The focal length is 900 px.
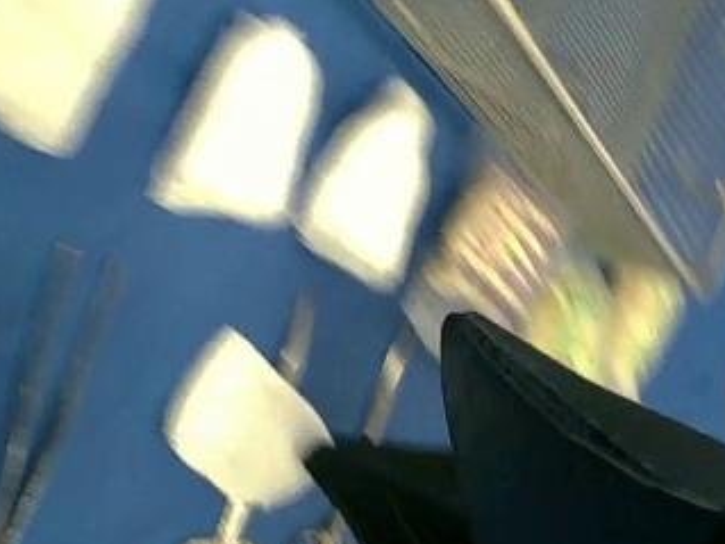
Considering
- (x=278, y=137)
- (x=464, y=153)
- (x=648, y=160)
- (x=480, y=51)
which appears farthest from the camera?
(x=648, y=160)

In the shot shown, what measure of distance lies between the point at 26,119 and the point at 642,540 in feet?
0.714

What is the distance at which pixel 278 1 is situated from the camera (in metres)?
0.321

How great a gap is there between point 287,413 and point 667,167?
13.26 inches

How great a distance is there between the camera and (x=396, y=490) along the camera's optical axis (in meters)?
0.319

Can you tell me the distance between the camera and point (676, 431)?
0.100m

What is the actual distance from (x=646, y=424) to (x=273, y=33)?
23.4 cm

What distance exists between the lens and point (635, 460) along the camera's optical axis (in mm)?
89

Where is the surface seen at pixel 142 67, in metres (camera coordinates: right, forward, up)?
(-0.071, 0.281, 0.066)

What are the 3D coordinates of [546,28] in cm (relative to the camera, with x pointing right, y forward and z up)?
(9.4, 47.4, 12.6)

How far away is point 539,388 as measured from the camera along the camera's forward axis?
0.110m

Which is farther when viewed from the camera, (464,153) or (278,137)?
(464,153)

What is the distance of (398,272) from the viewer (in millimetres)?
420

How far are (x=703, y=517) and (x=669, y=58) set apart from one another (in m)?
0.576

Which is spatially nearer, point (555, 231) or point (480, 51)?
point (480, 51)

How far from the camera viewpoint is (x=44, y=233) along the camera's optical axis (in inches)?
10.49

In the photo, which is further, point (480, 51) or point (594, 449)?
point (480, 51)

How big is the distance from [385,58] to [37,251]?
17.8 centimetres

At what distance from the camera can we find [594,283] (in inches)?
21.64

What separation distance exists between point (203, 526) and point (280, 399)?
2.33 inches

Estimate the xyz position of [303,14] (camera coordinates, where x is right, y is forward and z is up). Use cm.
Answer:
(-2.2, 33.3, 9.7)

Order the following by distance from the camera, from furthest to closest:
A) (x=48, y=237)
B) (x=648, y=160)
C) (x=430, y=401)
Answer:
(x=648, y=160) → (x=430, y=401) → (x=48, y=237)

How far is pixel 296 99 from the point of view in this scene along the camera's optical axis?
324mm
